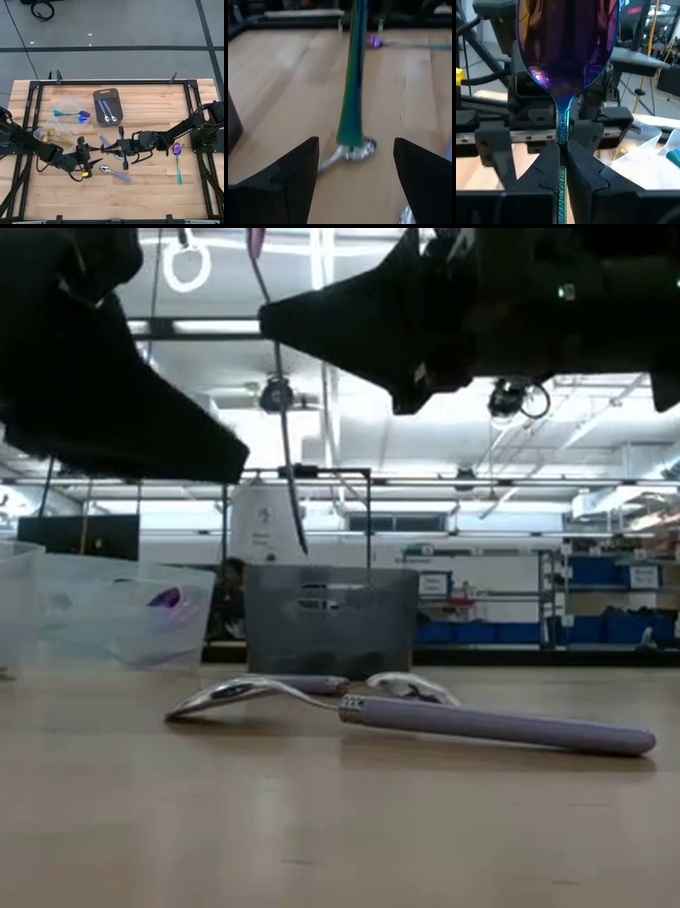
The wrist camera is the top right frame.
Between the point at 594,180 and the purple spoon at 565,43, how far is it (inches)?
about 2.4 inches
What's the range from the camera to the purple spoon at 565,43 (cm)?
about 9.3 centimeters
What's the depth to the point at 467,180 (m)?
about 0.300 meters
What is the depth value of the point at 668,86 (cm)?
about 413.9 centimeters
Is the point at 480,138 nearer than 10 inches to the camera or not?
yes
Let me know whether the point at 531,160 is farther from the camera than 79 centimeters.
no
